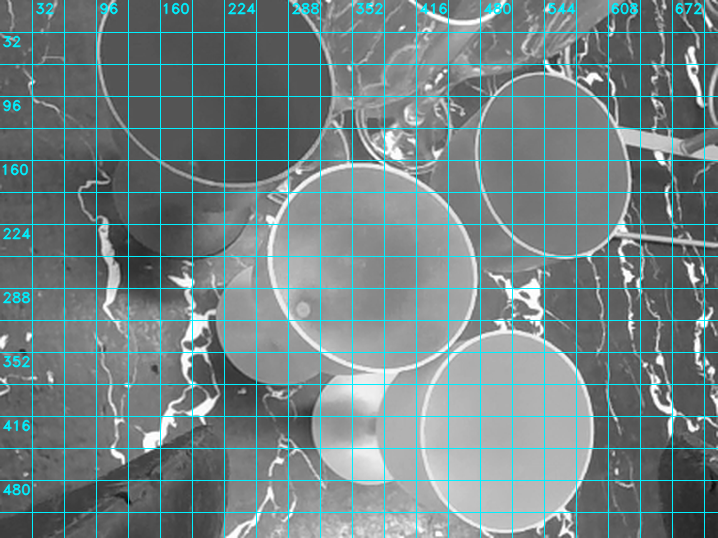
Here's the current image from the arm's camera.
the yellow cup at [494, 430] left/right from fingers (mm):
23 right
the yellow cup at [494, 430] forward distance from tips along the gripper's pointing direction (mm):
114
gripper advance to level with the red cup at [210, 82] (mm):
211
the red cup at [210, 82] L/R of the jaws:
left
